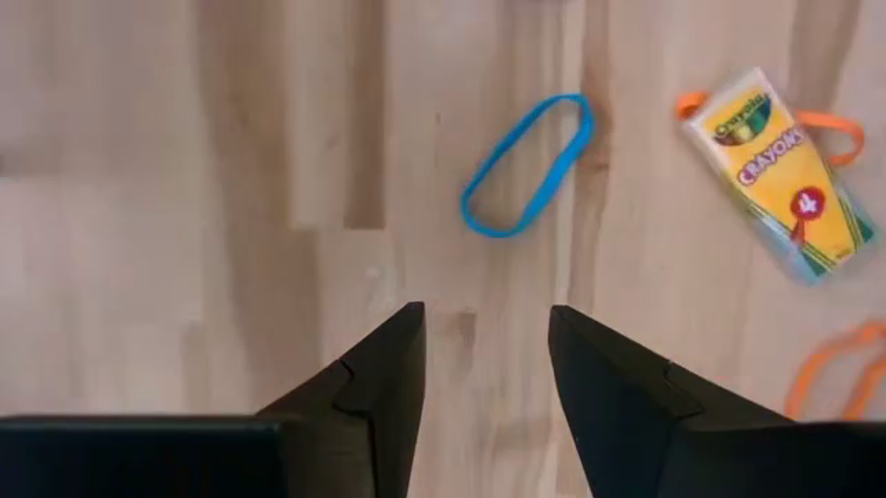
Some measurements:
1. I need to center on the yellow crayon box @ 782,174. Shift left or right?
right
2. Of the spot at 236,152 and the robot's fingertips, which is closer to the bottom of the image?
the robot's fingertips
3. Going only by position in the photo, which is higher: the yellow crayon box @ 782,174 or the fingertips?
the yellow crayon box @ 782,174
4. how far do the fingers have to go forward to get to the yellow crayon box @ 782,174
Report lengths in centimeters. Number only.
9.7
